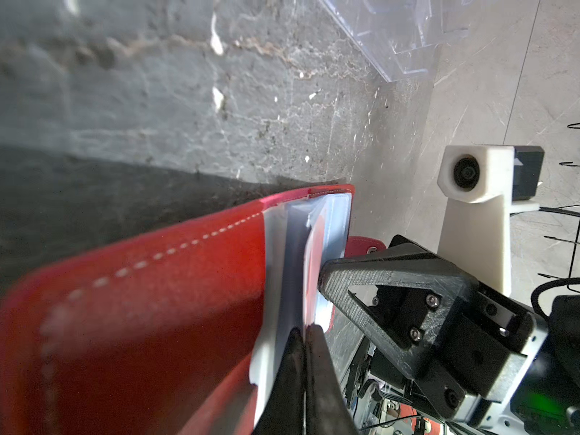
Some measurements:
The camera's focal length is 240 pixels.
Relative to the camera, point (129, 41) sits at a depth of 47mm.
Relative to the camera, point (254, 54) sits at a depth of 73mm.
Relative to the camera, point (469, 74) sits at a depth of 571mm.
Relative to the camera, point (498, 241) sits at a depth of 136mm.
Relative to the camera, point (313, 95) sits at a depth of 105mm.
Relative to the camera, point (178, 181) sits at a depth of 62mm.
